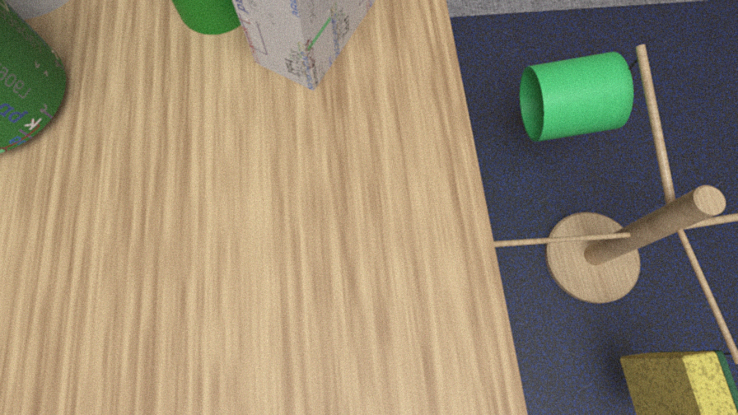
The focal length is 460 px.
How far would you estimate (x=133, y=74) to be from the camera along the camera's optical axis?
0.839 feet

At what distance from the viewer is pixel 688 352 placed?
1.396ft

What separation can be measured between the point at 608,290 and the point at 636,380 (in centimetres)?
12.7

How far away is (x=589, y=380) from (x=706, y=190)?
0.900 feet

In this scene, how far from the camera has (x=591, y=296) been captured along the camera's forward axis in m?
0.57

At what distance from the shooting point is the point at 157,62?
0.848ft

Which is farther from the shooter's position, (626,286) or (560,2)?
(560,2)

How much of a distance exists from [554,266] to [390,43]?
0.42 meters

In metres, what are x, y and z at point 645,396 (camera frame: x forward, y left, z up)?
(0.458, -0.275, -0.188)

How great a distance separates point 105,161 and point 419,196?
0.16 metres

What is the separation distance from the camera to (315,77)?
245 millimetres

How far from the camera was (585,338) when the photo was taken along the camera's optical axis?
566 mm

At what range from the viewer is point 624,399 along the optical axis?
21.39 inches

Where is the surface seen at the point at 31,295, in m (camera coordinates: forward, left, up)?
(0.216, 0.159, -0.041)

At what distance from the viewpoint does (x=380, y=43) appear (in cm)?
26.3

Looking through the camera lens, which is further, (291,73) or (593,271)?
(593,271)

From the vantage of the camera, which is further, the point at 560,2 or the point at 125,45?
the point at 560,2
